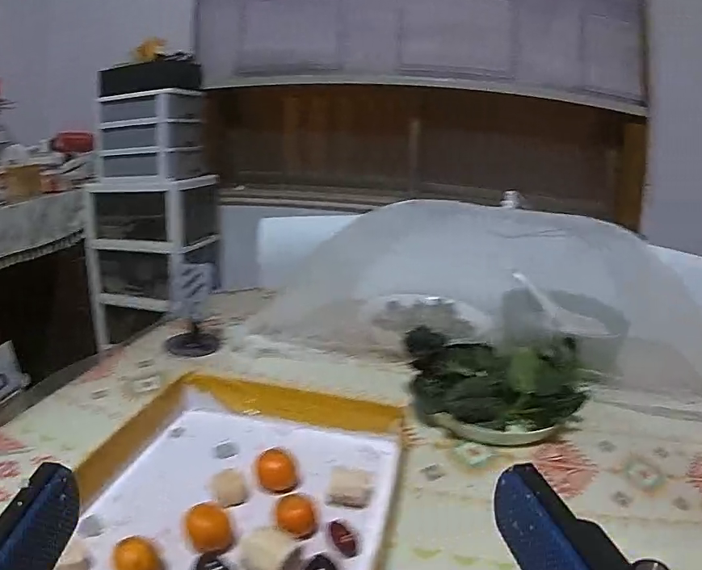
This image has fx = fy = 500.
Question: The surface at x=556, y=161: how much farther than the surface at x=585, y=538?
Answer: ~1.461 m

Question: quick check: the surface at x=319, y=137 or the shallow yellow-rimmed tray at x=358, y=412 closer to cam?
Answer: the shallow yellow-rimmed tray at x=358, y=412

Question: Need to know how much deeper the surface at x=124, y=254 is than the surface at x=2, y=454.
Answer: ~1.201 m

